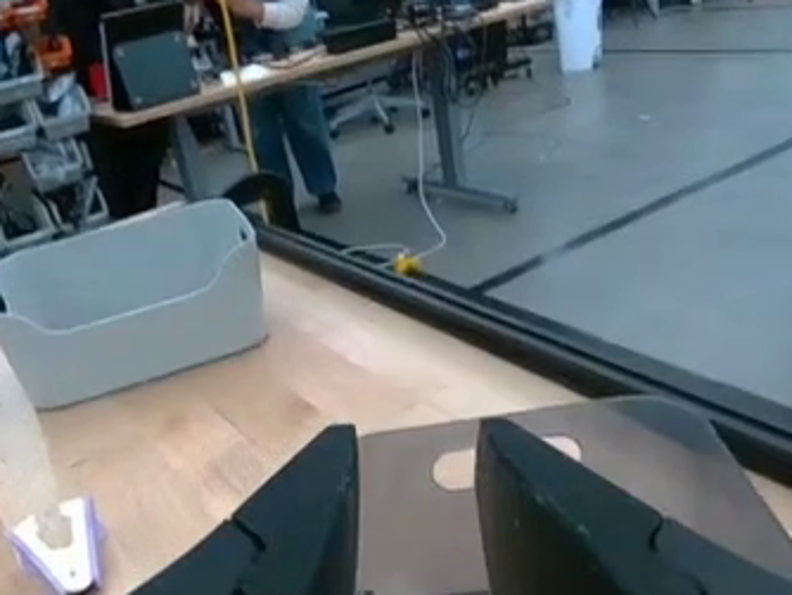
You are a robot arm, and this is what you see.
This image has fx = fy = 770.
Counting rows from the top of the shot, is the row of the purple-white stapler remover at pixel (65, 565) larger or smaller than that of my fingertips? The row number is larger for the purple-white stapler remover at pixel (65, 565).
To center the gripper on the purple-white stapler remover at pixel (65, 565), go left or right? That's left.
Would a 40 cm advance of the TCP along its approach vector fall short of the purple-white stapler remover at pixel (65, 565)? no
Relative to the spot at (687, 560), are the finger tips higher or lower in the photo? The finger tips are higher in the photo.
